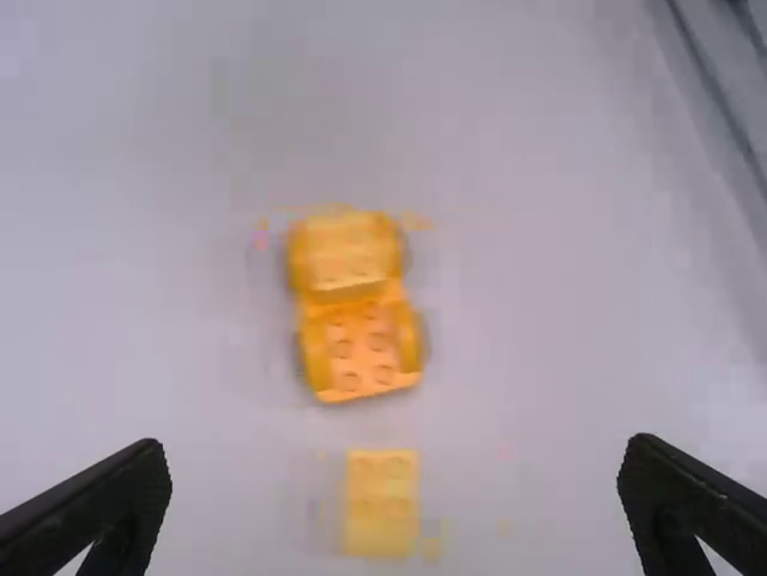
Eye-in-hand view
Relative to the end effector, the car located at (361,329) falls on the left.
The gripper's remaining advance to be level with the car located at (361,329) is 12.3 cm.
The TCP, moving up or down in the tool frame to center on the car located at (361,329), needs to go 4.1 cm down.
